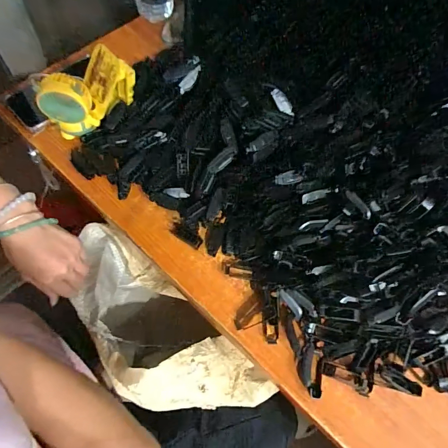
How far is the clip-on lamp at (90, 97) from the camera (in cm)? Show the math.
Opposite edges: (43, 114), (133, 68)
Real span ≈ 14.6 cm
Span in the image = √((133 − 43)² + (114 − 68)²) = 101 px
Focal length ≈ 340 px
Distance from the camera = focal length × real span / span in the image = 340 × 14.6 / 101 = 49.1 cm
